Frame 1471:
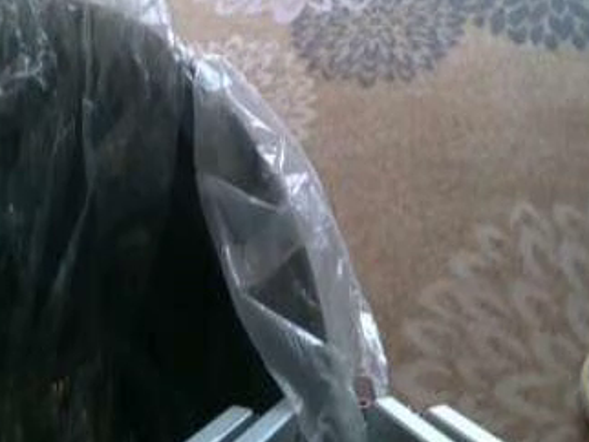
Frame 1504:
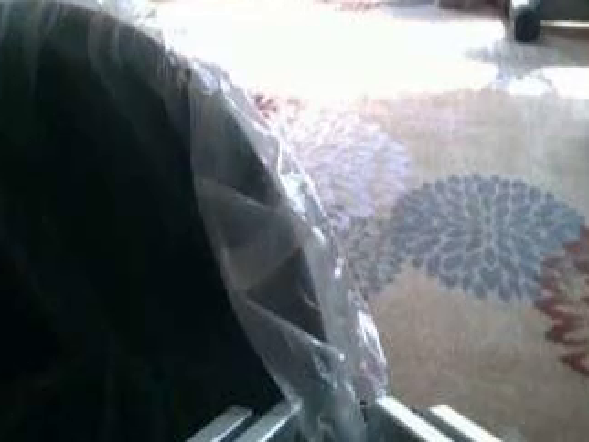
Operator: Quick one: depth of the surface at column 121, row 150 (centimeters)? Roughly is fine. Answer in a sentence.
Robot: The z-distance from the camera to the surface at column 121, row 150 is 20 centimeters.
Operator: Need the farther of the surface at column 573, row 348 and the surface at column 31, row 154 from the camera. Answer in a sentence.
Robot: For the surface at column 573, row 348 versus the surface at column 31, row 154, the deeper object is the surface at column 573, row 348.
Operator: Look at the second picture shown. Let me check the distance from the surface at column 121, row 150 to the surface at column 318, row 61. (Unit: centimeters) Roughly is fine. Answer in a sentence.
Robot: The vector from the surface at column 121, row 150 to the surface at column 318, row 61 has a length of 176 centimeters.
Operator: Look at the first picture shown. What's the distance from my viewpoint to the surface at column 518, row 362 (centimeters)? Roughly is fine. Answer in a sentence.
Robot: The surface at column 518, row 362 sits 59 centimeters from the camera.
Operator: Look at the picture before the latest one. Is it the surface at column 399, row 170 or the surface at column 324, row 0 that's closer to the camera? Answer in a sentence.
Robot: Checking the surface at column 399, row 170 against the surface at column 324, row 0, the one with less depth is the surface at column 399, row 170.
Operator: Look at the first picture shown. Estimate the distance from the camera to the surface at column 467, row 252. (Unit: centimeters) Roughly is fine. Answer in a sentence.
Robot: From where the picture was taken, the surface at column 467, row 252 is about 68 centimeters away.
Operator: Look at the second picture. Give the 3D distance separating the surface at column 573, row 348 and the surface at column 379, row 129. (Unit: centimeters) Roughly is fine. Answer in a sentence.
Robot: The surface at column 573, row 348 and the surface at column 379, row 129 sit about 73 centimeters from each other.
